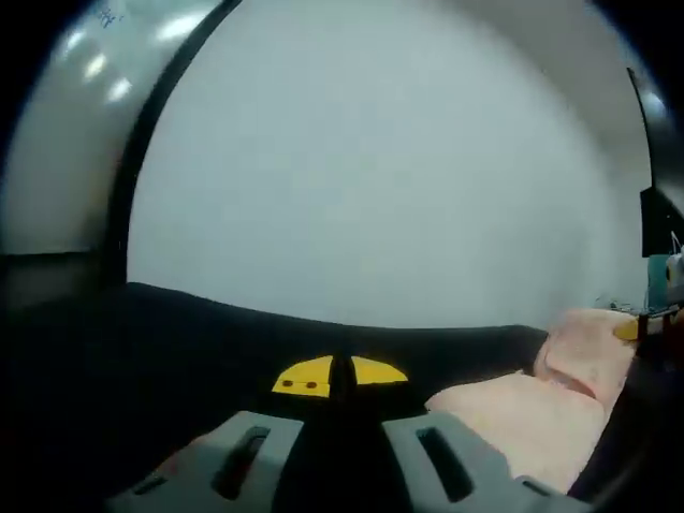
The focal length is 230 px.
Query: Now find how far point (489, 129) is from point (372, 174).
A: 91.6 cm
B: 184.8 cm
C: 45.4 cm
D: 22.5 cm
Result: C
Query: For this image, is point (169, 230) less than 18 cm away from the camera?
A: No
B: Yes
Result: A
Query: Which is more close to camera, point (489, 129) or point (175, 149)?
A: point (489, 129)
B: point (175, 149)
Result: B
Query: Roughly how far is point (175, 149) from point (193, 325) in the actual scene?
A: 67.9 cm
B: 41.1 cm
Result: B
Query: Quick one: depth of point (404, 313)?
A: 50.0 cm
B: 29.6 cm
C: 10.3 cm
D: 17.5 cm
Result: A
